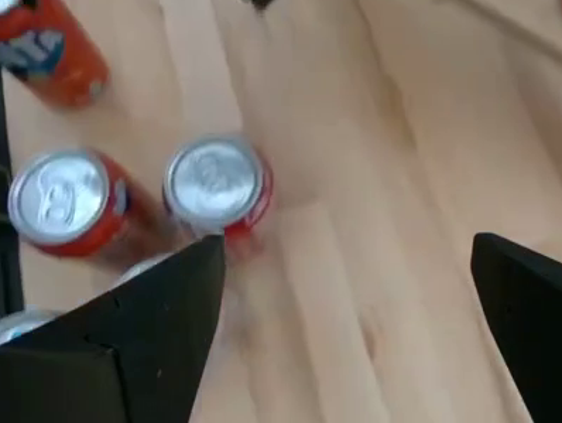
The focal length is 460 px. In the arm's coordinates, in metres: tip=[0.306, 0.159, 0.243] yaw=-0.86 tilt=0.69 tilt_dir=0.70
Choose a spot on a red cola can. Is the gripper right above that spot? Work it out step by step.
Red cola can: pixel (219, 177)
Going straight down, the gripper lands at: (323, 305)
Offset right in the picture ≈ -0.062 m
Offset up in the picture ≈ 0.063 m
Picture right, in the arm's axes = (cos(yaw), sin(yaw)) = (cos(-0.86), sin(-0.86)) = (0.652, -0.758)
Picture up, in the arm's axes = (-sin(yaw), cos(yaw)) = (0.758, 0.652)
Move = offset right × picture right + offset up × picture up = -0.062 × (0.652, -0.758) + 0.063 × (0.758, 0.652) = (0.007, 0.088) m
New position = tip + move = (0.306, 0.159) + (0.007, 0.088) = (0.313, 0.247) m
Length of the move = √(0.007² + 0.088²) = 0.088 m
Lined up (within 0.02 m)? 0.088 ≥ 0.02, so no
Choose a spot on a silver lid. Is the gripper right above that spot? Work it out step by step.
Silver lid: pixel (58, 188)
Going straight down, the gripper lands at: (323, 305)
Offset right in the picture ≈ -0.151 m
Offset up in the picture ≈ 0.055 m
Picture right, in the arm's axes = (cos(yaw), sin(yaw)) = (cos(-0.86), sin(-0.86)) = (0.652, -0.758)
Picture up, in the arm's axes = (-sin(yaw), cos(yaw)) = (0.758, 0.652)
Move = offset right × picture right + offset up × picture up = -0.151 × (0.652, -0.758) + 0.055 × (0.758, 0.652) = (-0.057, 0.150) m
New position = tip + move = (0.306, 0.159) + (-0.057, 0.150) = (0.249, 0.309) m
Length of the move = √((-0.057)² + 0.150²) = 0.160 m
Lined up (within 0.02 m)? 0.160 ≥ 0.02, so no
